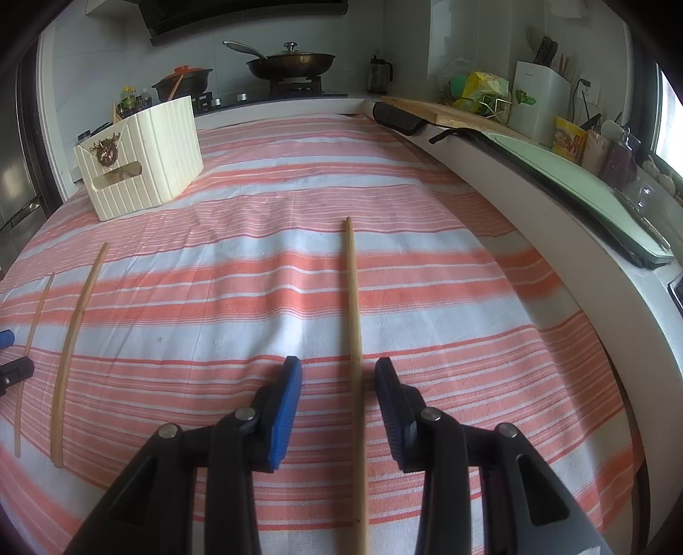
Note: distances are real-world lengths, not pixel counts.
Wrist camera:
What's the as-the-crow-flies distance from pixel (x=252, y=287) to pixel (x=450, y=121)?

Best guess: 0.35 m.

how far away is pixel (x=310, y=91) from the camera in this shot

The depth is 0.70 m.

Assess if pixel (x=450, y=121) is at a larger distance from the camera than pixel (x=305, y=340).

Yes.

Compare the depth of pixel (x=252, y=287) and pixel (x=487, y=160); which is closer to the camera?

Pixel (x=252, y=287) is nearer.

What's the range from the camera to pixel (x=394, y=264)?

0.17 m, roughly.

